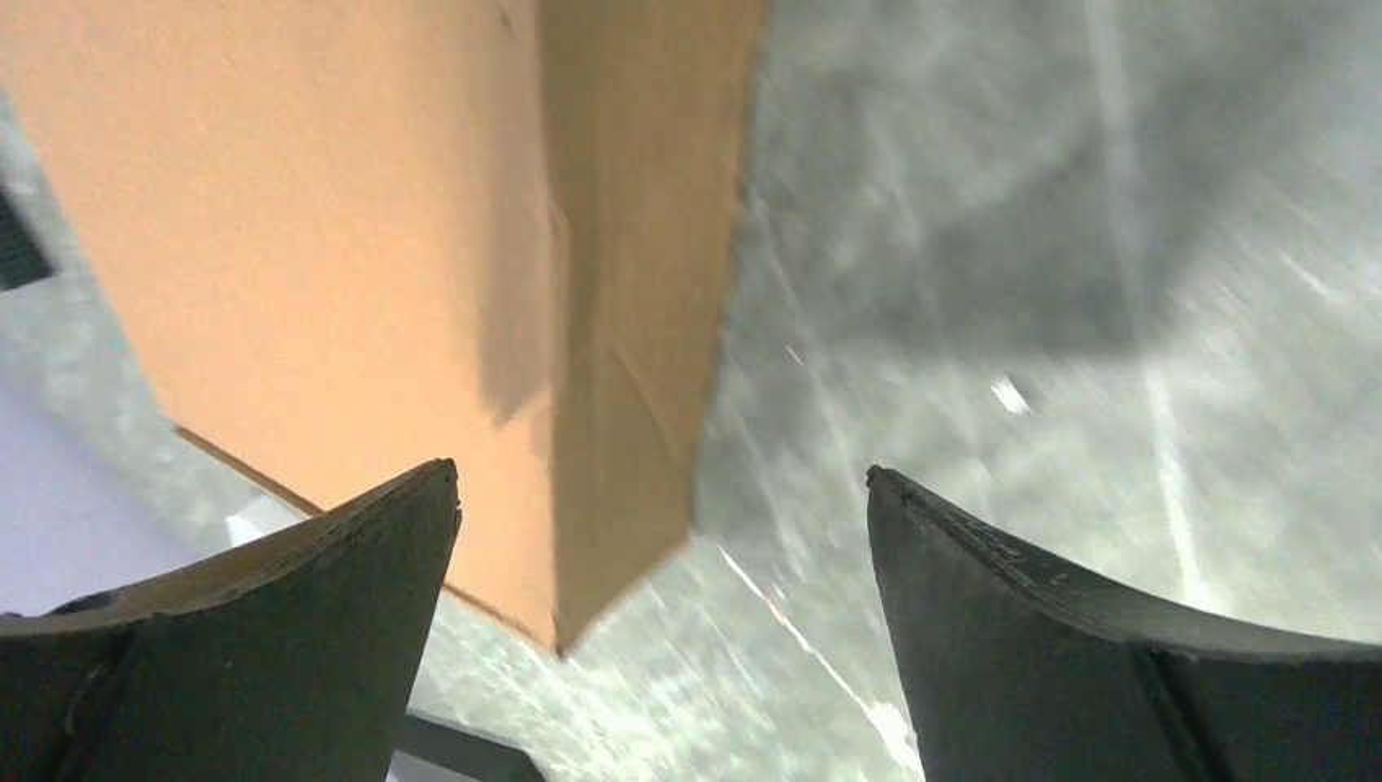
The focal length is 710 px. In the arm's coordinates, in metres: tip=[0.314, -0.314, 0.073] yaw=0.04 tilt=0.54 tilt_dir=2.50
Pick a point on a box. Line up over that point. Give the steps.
Box: at (400, 191)
Where the gripper would land: (753, 362)
Offset right in the picture ≈ -0.049 m
Offset up in the picture ≈ 0.056 m
Picture right, in the arm's axes = (cos(yaw), sin(yaw)) = (cos(0.04), sin(0.04)) = (0.999, 0.040)
Picture up, in the arm's axes = (-sin(yaw), cos(yaw)) = (-0.040, 0.999)
Move = offset right * picture right + offset up * picture up = -0.049 * (0.999, 0.040) + 0.056 * (-0.040, 0.999) = (-0.051, 0.054) m
Goal = tip + move = (0.314, -0.314) + (-0.051, 0.054) = (0.263, -0.260) m
Length of the move = sqrt((-0.051)^2 + 0.054^2) = 0.074 m
Lined up to begin with (within 0.02 m)? 0.074 >= 0.02, so no
